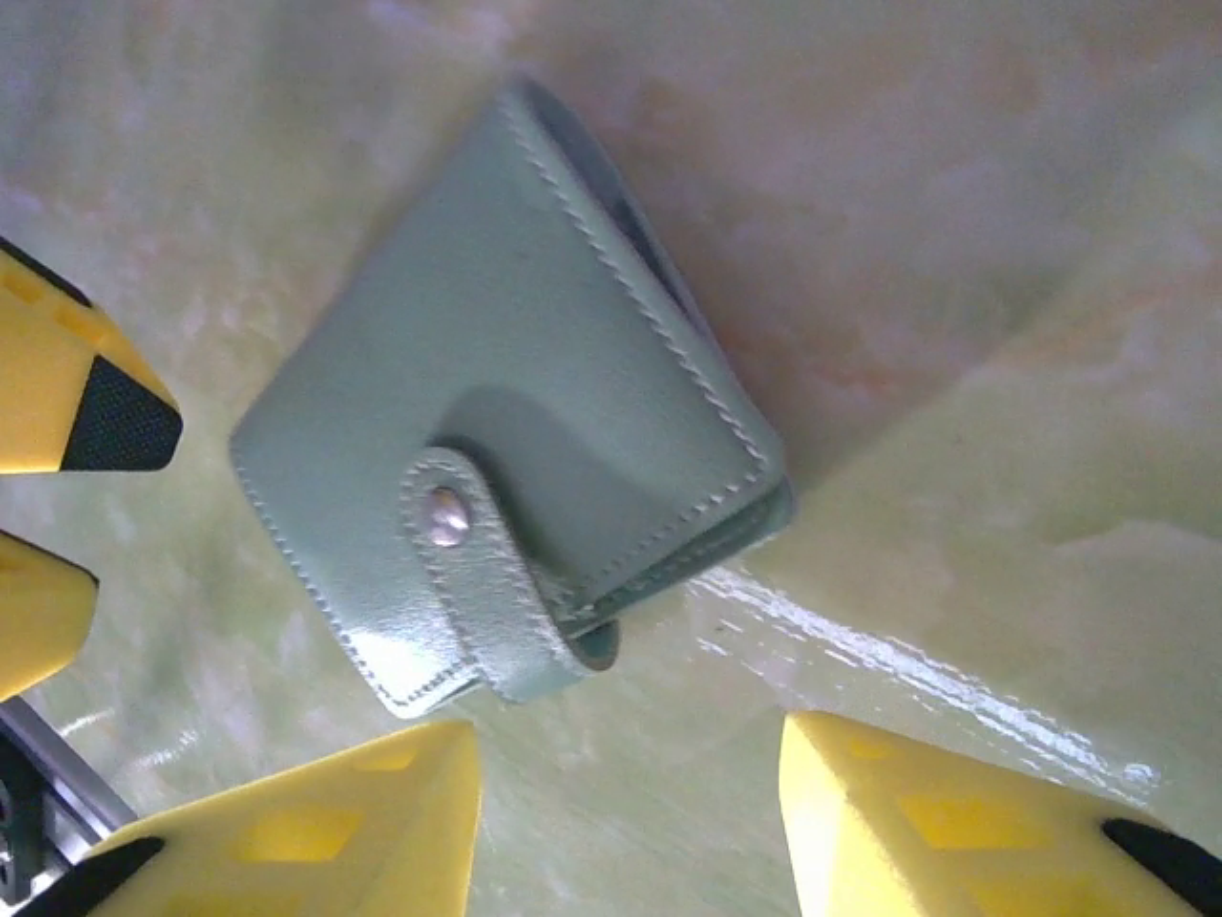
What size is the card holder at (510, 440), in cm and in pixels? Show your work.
Actual span ≈ 7.4 cm
Opposite edges: (377, 251), (615, 617)
Apparent span = √((615 − 377)² + (617 − 251)²) = 437 px
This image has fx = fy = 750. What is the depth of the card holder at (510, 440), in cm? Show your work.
Distance = focal length × actual span ÷ apparent span = 750 × 7.4 ÷ 437 = 12.7 cm
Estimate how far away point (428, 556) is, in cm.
12.8
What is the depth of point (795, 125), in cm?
10.6
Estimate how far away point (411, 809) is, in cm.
6.8
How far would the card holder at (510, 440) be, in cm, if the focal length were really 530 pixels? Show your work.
Distance = focal length × actual span ÷ apparent span = 530 × 7.4 ÷ 437 = 9.0 cm
